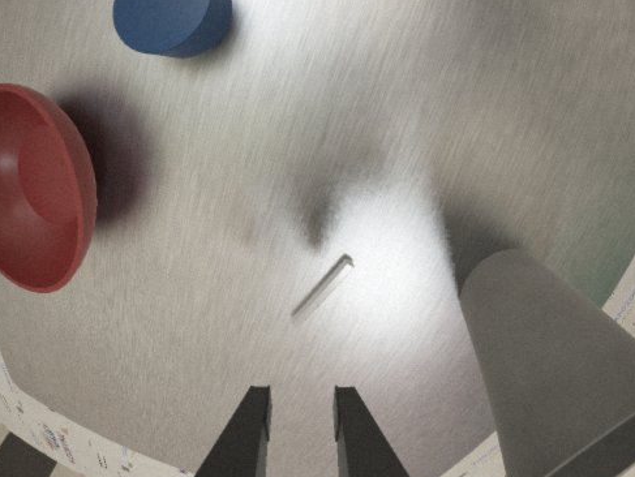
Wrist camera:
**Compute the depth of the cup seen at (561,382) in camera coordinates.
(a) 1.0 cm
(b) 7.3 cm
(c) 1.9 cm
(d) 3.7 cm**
b

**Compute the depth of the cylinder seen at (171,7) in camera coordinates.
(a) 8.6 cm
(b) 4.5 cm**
a

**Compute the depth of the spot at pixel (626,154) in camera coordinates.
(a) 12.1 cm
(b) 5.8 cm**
a

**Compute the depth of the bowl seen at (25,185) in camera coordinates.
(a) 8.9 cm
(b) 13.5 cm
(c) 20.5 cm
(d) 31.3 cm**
b

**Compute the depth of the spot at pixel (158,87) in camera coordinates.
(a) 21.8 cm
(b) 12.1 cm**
b

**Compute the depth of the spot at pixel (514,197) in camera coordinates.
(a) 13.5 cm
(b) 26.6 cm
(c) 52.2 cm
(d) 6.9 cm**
a

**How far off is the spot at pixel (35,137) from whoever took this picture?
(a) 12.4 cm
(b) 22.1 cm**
a

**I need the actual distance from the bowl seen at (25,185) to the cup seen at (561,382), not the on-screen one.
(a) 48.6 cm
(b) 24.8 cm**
b

